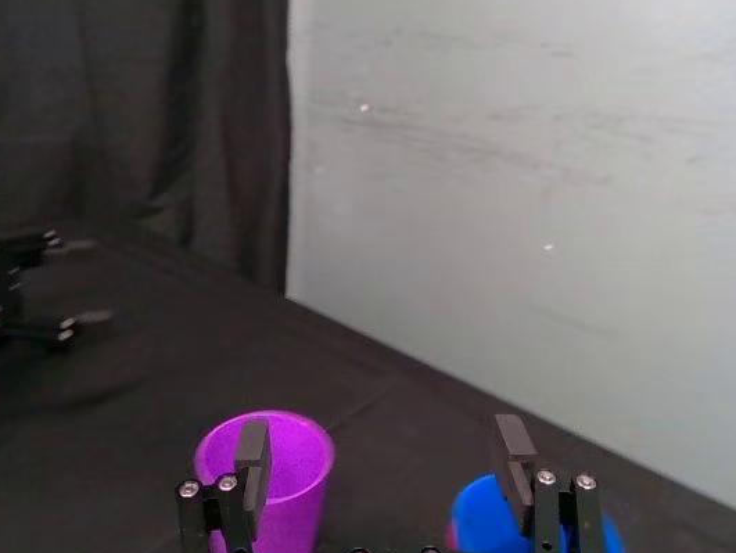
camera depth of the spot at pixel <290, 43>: 87 cm
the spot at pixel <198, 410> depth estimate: 42 cm
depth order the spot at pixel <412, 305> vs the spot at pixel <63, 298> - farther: the spot at pixel <412, 305>
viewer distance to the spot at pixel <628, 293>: 67 cm
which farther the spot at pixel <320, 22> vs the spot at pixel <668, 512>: the spot at pixel <320, 22>
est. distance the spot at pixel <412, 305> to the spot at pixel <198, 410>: 50 cm
